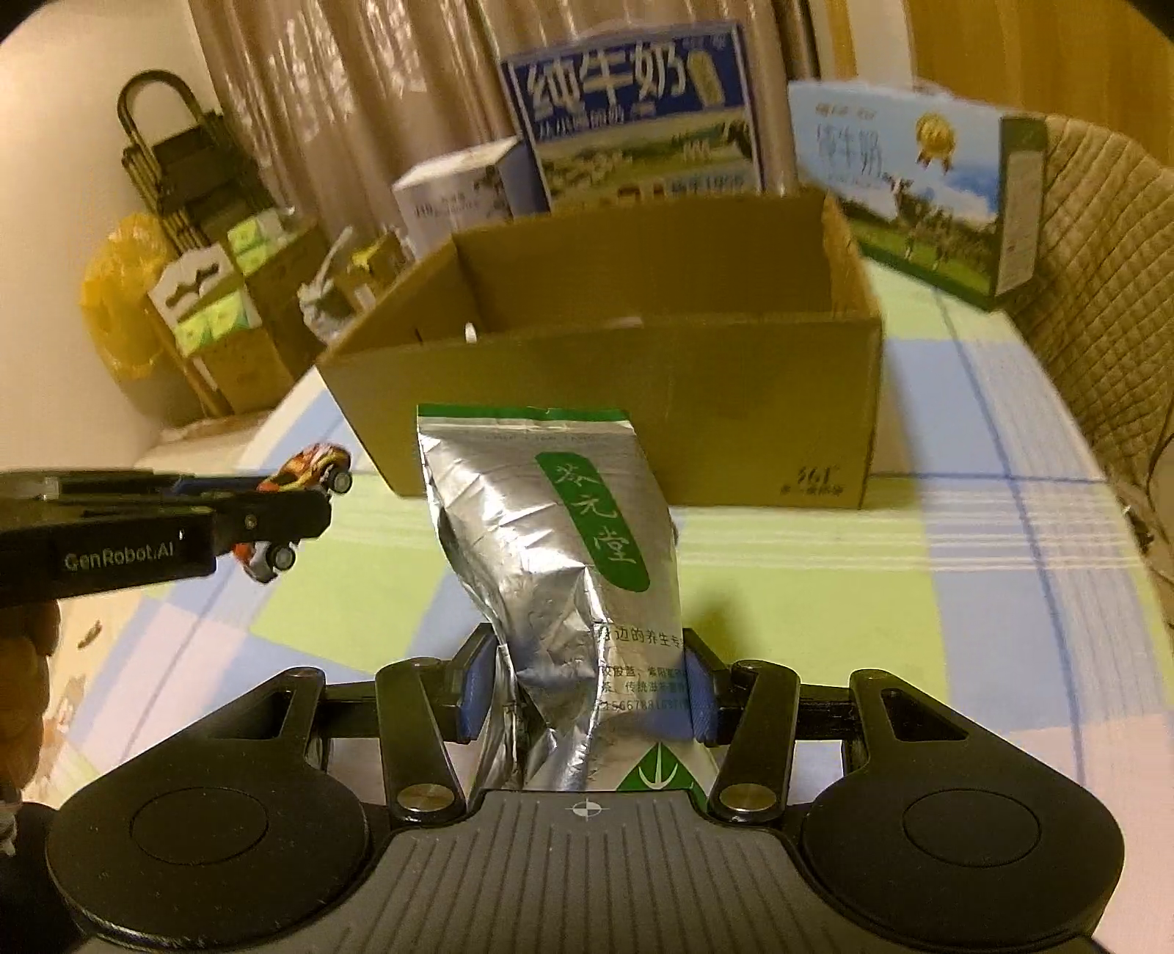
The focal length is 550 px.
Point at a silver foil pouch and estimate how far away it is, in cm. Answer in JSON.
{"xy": [548, 505], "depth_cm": 13.5}
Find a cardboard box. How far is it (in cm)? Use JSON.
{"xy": [450, 194], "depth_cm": 48.6}
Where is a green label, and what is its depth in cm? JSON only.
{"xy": [593, 508], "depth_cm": 13.8}
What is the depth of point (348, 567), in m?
0.370
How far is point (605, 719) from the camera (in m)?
0.107
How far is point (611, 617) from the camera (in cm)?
11.5
